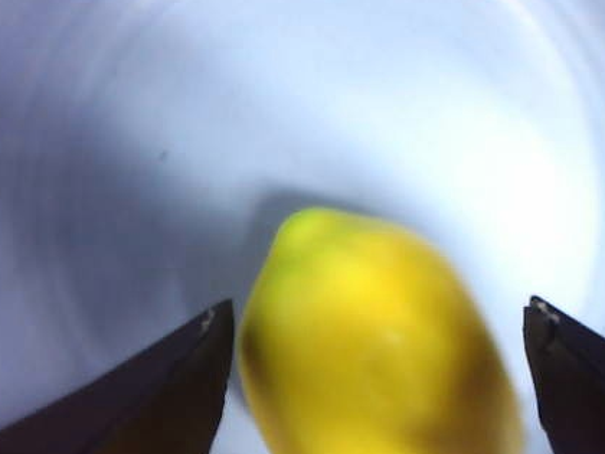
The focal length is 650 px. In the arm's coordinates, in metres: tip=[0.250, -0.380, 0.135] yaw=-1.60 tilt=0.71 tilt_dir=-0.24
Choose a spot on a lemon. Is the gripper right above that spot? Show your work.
Lemon: pixel (378, 395)
Spot straight below the gripper: (377, 323)
Offset right in the picture ~ -0.001 m
Offset up in the picture ~ -0.014 m
Picture right, in the arm's axes = (cos(yaw), sin(yaw)) = (cos(-1.60), sin(-1.60)) = (-0.029, -1.000)
Picture up, in the arm's axes = (-sin(yaw), cos(yaw)) = (1.000, -0.029)
Move = offset right * picture right + offset up * picture up = -0.001 * (-0.029, -1.000) + (-0.014) * (1.000, -0.029) = (-0.014, 0.001) m
Target = tip + move = (0.250, -0.380) + (-0.014, 0.001) = (0.236, -0.379) m
Length of the move = sqrt((-0.014)**2 + 0.001**2) = 0.014 m
Lined up (within 0.02 m)? 0.014 < 0.02, so yes
